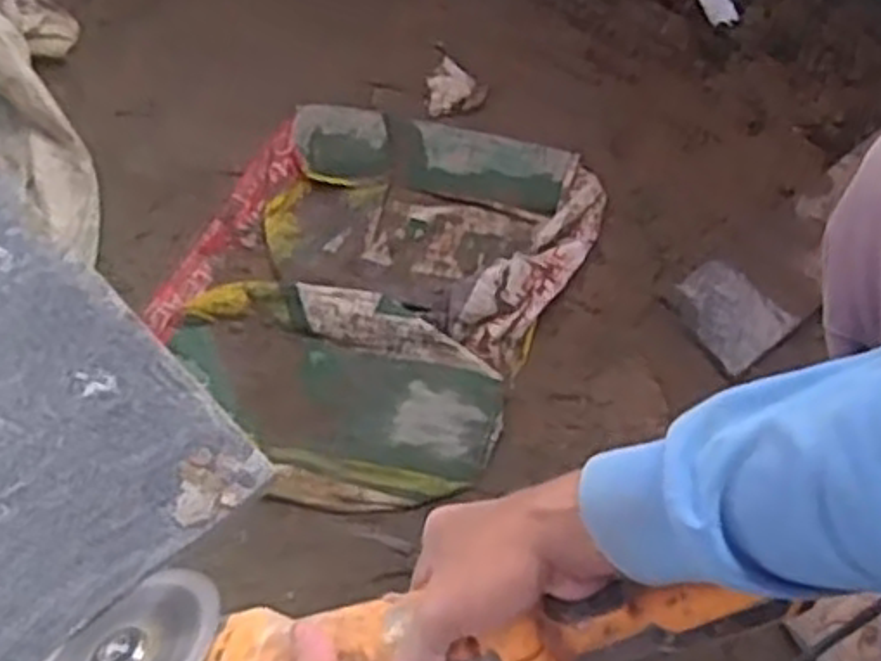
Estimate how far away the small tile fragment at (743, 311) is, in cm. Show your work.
Endpoints: (696, 267), (769, 352)
Real size ~ 9.9 cm
Size in pixels = sqrt((769 - 696)**2 + (352 - 267)**2) = 112 px
Focal length ~ 1010 px
Distance from the camera = focal length * real size / size in pixels = 1010 * 9.9 / 112 = 89.3 cm
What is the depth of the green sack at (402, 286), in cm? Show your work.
Endpoints: (455, 125), (274, 499)
Real size ~ 37.3 cm
Size in pixels = sqrt((455 - 274)**2 + (499 - 125)**2) = 415 px
Distance from the camera = focal length * real size / size in pixels = 1010 * 37.3 / 415 = 90.8 cm
